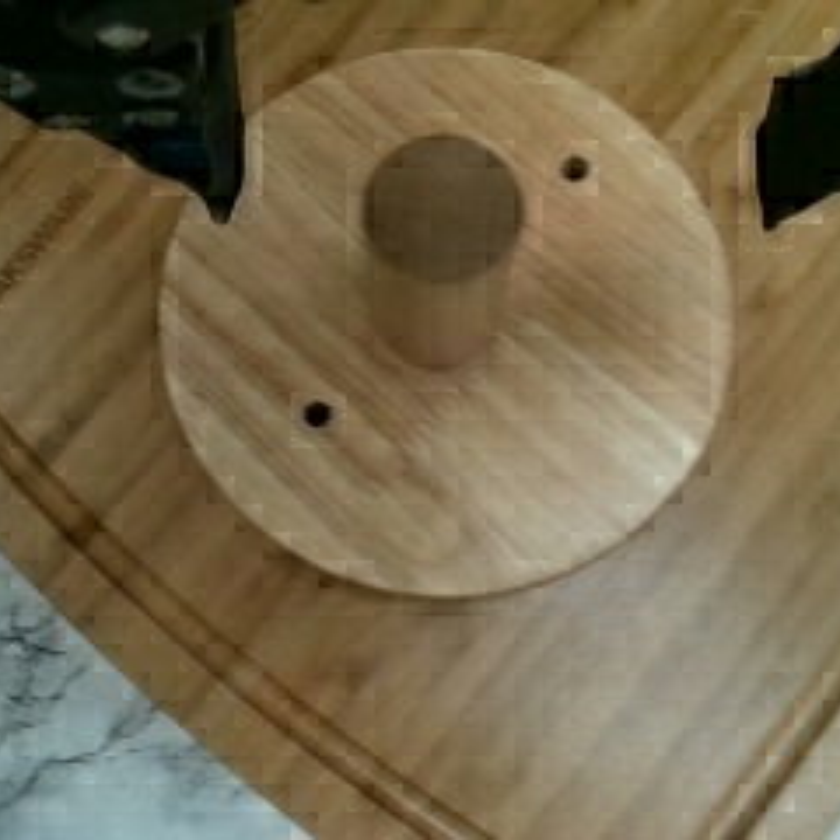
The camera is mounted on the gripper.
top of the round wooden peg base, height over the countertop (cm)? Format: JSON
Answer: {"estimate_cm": 11.0}
